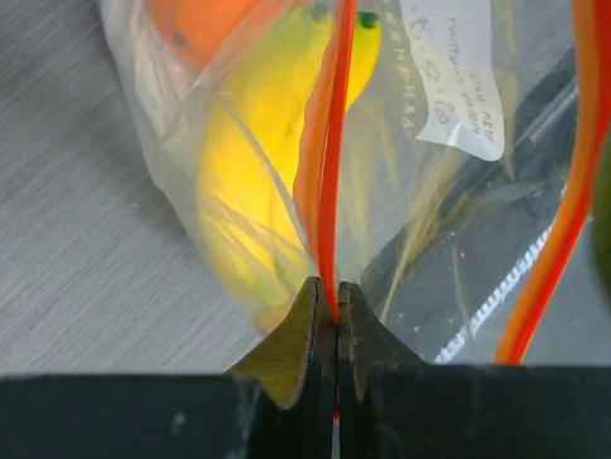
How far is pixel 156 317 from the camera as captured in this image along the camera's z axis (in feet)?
1.191

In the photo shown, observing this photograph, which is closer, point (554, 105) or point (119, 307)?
point (119, 307)

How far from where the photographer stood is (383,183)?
42.1 centimetres

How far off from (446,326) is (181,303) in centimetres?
27.5

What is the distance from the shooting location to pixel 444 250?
476 millimetres

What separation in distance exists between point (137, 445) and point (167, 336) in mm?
356

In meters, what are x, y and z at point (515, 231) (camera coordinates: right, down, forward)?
(0.223, 0.002, 0.512)

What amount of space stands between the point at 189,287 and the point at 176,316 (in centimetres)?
2.3

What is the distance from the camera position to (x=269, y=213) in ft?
1.148

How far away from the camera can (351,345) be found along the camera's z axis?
0.091 meters

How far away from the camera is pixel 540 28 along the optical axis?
0.457m

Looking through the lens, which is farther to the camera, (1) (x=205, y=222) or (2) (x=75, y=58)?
(1) (x=205, y=222)

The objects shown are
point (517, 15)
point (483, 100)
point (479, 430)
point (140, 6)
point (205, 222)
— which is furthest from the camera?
point (517, 15)

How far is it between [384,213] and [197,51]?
0.670 feet

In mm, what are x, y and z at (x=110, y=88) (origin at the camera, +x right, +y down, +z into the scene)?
(-118, -86, 310)

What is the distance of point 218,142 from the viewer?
1.074ft

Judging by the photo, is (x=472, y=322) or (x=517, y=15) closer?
(x=517, y=15)

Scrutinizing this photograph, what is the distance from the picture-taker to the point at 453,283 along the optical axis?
0.492 meters

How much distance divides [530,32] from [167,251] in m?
0.381

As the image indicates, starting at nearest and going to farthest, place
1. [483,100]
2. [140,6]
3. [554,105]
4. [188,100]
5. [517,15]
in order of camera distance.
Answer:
1. [140,6]
2. [188,100]
3. [483,100]
4. [517,15]
5. [554,105]

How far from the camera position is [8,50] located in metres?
0.283

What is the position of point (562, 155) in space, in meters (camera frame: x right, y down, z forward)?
(0.270, -0.078, 0.502)

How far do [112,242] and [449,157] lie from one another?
0.290 meters
